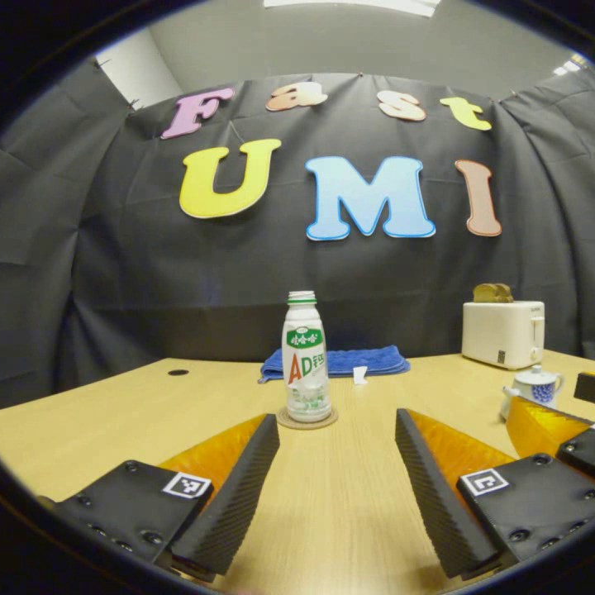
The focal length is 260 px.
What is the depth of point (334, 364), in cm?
63.6
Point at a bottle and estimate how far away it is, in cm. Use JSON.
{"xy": [302, 327], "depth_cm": 35.8}
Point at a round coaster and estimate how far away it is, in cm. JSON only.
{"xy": [284, 418], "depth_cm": 38.3}
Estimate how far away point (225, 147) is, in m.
0.719
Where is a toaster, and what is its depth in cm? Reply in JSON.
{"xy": [501, 325], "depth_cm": 50.5}
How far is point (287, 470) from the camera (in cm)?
24.5
